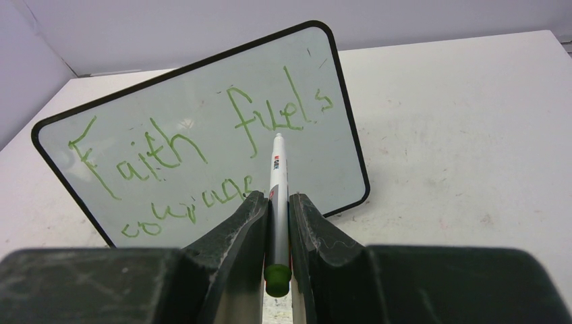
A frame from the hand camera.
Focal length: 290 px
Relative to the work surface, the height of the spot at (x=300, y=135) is 11.8 cm.
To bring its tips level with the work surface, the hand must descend 21.4 cm.
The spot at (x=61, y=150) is 17.8 cm above the work surface.
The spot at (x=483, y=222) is 0.0 cm above the work surface.
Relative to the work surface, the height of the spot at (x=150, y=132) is 16.7 cm.
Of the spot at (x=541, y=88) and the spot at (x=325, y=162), the spot at (x=325, y=162) is higher.
